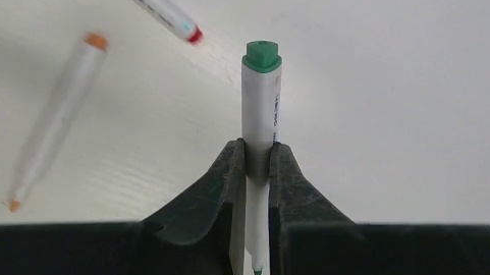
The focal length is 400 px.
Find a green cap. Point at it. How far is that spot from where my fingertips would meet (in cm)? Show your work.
Where the fingertips would meet: at (260, 152), depth ≈ 14.9 cm
Green cap: at (263, 59), depth ≈ 12.0 cm
Ahead = object depth − fingertip depth = 12.0 − 14.9 = -2.9 cm
Right of the fingertips ≈ 0.2 cm
Down from the fingertips ≈ -3.1 cm
Distance = √(ahead² + right² + down²) = √((-2.9)² + 0.2² + (-3.1)²) = 4.2 cm
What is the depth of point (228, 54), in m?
0.27
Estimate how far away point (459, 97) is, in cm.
37.8
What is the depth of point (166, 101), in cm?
25.6
